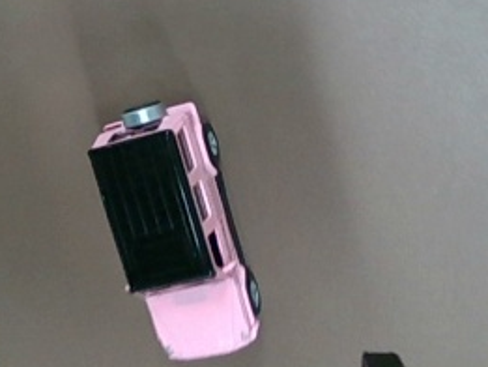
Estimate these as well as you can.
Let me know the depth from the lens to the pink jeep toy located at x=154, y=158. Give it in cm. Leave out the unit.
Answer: 32.4
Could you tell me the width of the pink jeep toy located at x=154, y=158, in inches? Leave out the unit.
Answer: 2.3
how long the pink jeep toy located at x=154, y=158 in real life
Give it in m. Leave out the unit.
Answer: 0.127
